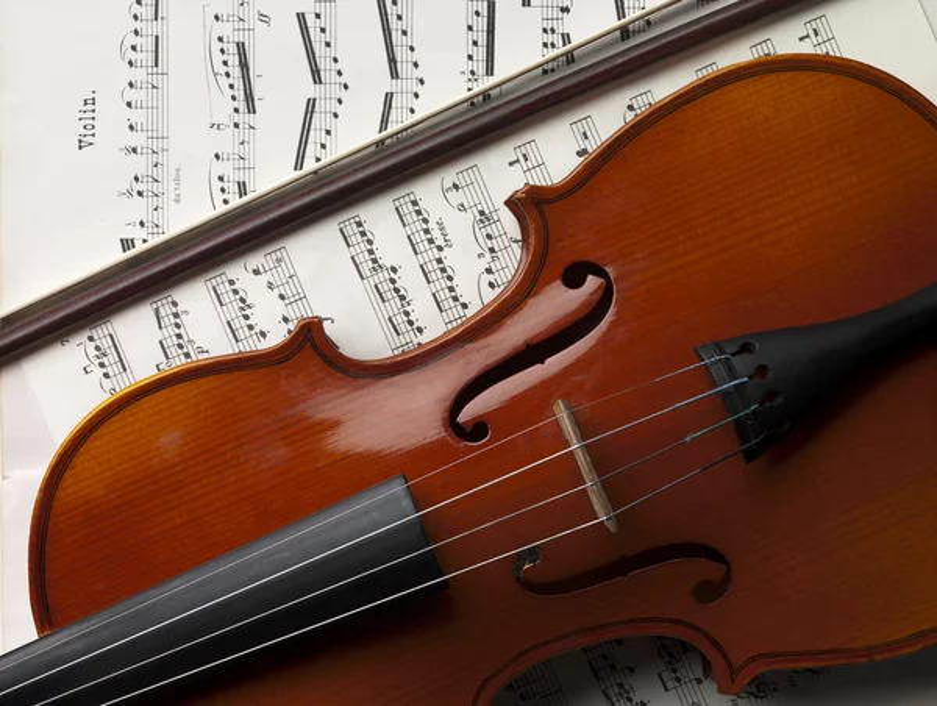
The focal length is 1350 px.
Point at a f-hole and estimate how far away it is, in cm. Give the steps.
Pixel: (536, 350)
Endpoints: (453, 431), (609, 275)
Apparent size = √((609 − 453)² + (431 − 275)²) = 221 px
Real size ≈ 6.9 cm
Depth = focal length × real size / apparent size = 1350 × 6.9 / 221 = 42.1 cm
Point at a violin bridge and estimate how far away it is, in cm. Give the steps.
Pixel: (584, 464)
Endpoints: (558, 400), (614, 531)
Apparent size = √((614 − 558)² + (531 − 400)²) = 142 px
Real size ≈ 4.3 cm
Depth = focal length × real size / apparent size = 1350 × 4.3 / 142 = 40.9 cm
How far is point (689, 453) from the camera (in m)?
0.413
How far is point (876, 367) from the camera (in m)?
0.412
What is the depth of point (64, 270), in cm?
50.4
